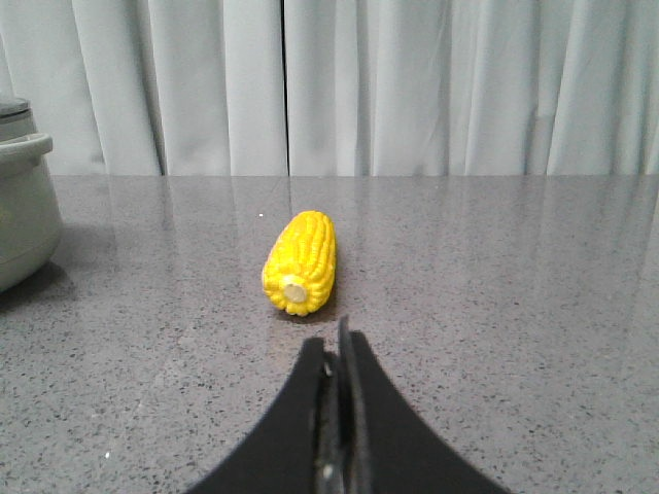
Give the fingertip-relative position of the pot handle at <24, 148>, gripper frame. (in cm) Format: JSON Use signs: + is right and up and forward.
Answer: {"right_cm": -20.7, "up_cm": 0.5, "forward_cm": 24.1}
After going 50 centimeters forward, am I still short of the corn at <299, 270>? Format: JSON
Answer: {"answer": false}
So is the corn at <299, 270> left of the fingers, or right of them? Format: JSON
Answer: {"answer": "left"}
